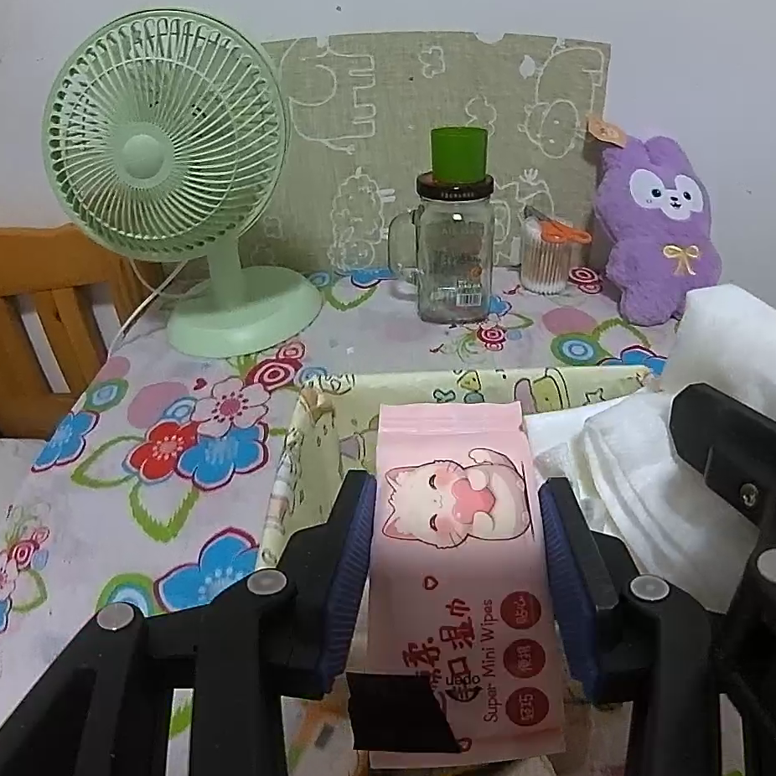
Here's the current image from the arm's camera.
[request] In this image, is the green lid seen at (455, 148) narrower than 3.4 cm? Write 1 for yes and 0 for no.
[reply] 0
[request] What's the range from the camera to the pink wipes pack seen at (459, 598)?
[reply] 10.0 cm
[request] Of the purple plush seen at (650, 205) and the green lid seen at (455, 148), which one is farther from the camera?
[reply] The purple plush
